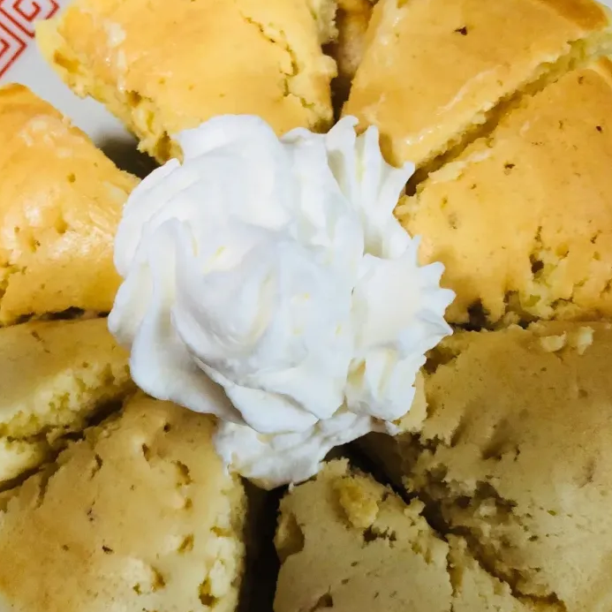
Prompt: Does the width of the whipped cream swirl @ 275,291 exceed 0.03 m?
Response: yes

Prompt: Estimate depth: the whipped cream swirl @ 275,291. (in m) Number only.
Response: 0.197

